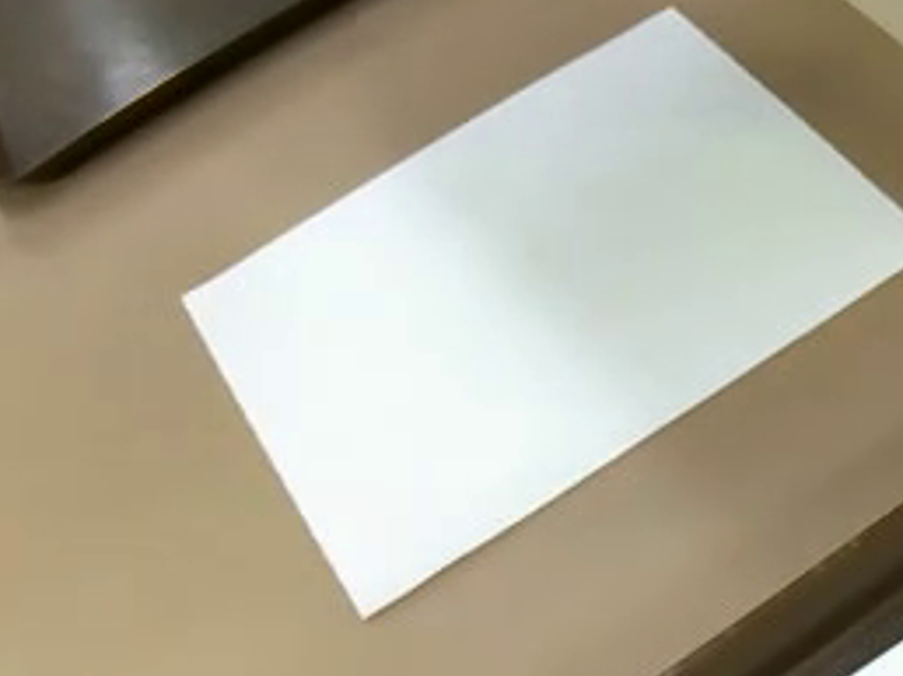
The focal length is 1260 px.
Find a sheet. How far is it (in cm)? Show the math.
Position in the image: (439, 352)
Edge pixels: (271, 460), (800, 123)
Size in the image = √((800 − 271)² + (460 − 123)²) = 627 px
True size ≈ 29.3 cm
Distance = focal length × true size / size in the image = 1260 × 29.3 / 627 = 58.9 cm
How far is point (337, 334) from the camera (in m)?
0.57
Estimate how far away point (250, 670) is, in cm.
49.5
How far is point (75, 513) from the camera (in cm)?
54.6
